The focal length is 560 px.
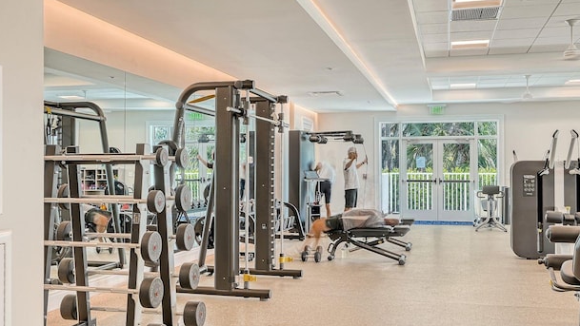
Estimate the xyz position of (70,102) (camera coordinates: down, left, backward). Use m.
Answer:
(-0.53, 1.90, -4.85)

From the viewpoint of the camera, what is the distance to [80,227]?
354 cm

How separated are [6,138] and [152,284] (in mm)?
1987

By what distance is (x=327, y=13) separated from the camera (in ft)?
17.4

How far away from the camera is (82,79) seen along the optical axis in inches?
196

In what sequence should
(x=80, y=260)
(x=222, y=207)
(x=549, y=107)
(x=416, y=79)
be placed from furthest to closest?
1. (x=549, y=107)
2. (x=416, y=79)
3. (x=222, y=207)
4. (x=80, y=260)

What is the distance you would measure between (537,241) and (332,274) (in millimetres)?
2663

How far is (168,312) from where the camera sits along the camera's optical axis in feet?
11.0

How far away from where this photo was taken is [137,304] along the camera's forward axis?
122 inches

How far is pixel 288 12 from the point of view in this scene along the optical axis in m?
4.65

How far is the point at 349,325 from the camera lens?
409 cm

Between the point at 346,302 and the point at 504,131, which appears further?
the point at 504,131

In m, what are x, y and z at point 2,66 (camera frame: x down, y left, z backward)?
(-0.19, 0.57, -1.11)

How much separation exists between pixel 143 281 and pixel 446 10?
14.9 feet

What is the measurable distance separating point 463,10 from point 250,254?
12.0 ft

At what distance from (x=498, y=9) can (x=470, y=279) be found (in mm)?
2871

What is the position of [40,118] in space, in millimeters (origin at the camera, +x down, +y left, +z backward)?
(-97, 542, -1212)

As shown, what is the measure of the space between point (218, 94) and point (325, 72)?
307 centimetres

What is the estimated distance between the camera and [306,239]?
7925 mm

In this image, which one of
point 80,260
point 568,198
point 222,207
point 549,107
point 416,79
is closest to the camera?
point 80,260

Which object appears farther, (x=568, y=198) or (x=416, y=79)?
(x=416, y=79)

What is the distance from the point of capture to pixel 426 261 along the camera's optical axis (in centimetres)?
690

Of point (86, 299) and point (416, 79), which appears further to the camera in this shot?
point (416, 79)
